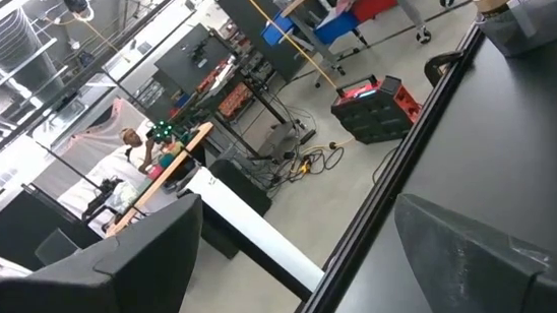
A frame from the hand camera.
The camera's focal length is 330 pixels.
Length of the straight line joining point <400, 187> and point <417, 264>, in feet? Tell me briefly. Best guess: 1.5 feet.
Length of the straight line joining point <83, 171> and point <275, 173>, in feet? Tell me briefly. Best guess: 6.4 feet.
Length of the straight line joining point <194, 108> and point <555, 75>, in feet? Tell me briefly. Best guess: 9.9 feet.
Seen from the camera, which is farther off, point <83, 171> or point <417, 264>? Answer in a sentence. I think point <83, 171>.
